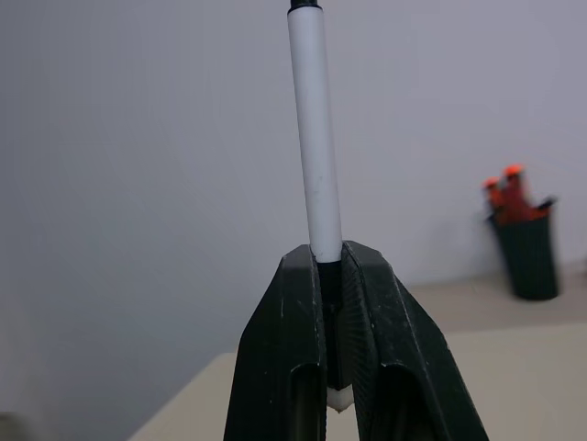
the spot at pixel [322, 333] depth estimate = 6.3 cm
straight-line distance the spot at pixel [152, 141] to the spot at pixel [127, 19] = 26.0 cm
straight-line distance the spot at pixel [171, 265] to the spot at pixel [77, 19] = 58.2 cm
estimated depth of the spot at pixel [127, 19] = 75.2 cm
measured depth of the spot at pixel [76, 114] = 82.6 cm
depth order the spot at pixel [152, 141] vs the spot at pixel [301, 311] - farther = the spot at pixel [152, 141]
